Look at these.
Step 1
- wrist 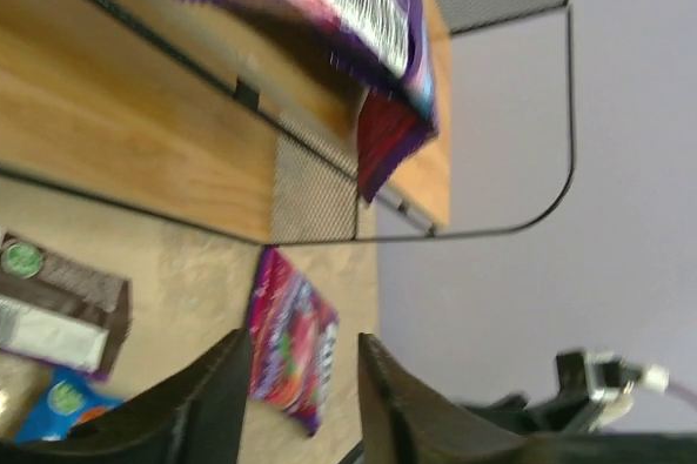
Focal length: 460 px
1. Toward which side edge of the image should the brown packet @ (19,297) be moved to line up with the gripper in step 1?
right
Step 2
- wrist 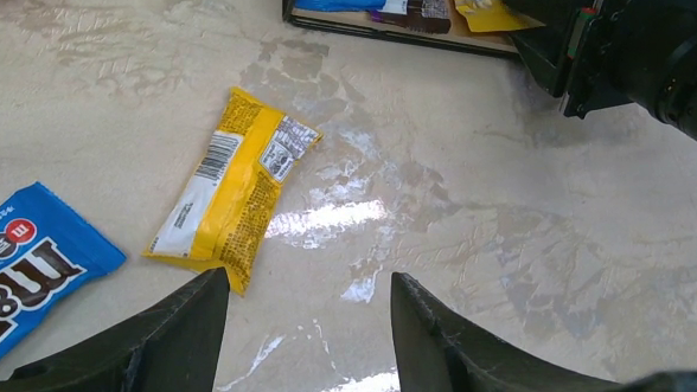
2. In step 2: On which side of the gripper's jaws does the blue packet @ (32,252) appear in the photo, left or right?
left
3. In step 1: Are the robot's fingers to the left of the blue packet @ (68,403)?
No.
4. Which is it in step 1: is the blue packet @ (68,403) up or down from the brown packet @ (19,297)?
down
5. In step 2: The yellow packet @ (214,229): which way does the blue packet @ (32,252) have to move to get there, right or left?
right
